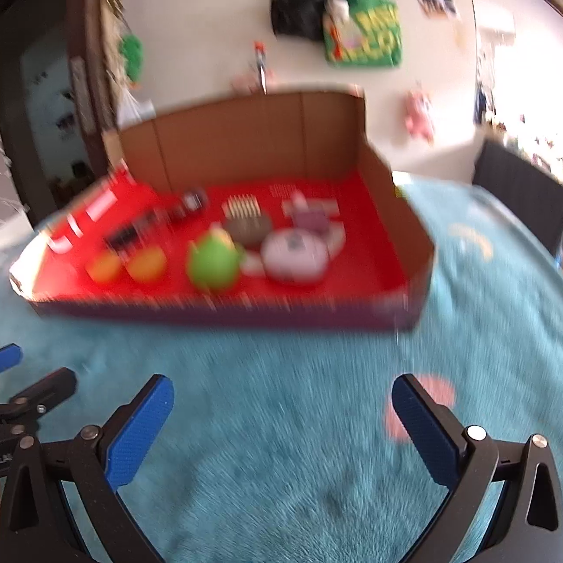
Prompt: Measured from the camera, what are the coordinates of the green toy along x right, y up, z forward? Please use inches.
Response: [-1.9, 1.1, 7.2]

